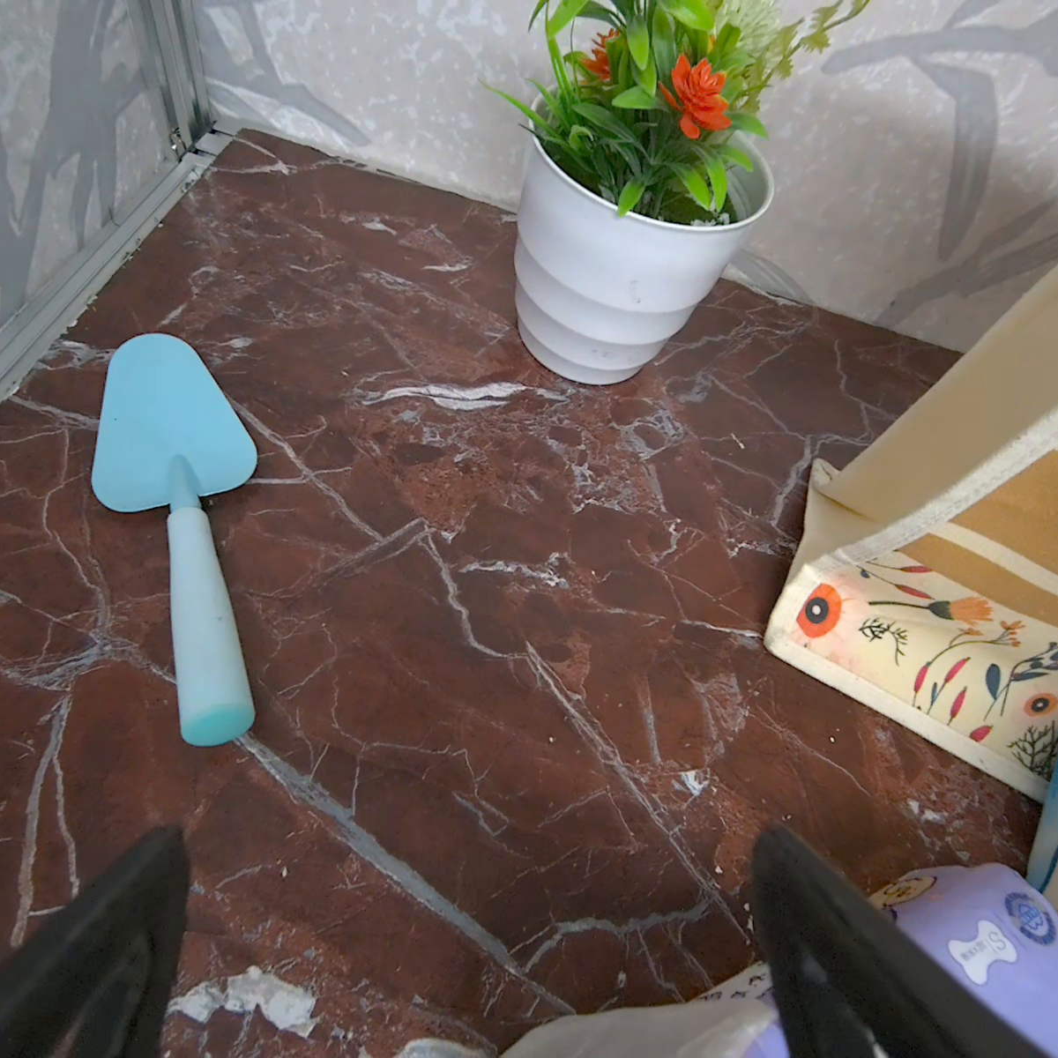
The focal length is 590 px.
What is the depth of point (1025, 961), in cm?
19.2
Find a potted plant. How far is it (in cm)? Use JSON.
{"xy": [646, 192], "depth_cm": 27.4}
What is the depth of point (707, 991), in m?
0.23
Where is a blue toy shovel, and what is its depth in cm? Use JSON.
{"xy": [175, 450], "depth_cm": 29.1}
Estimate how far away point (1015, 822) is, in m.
0.28
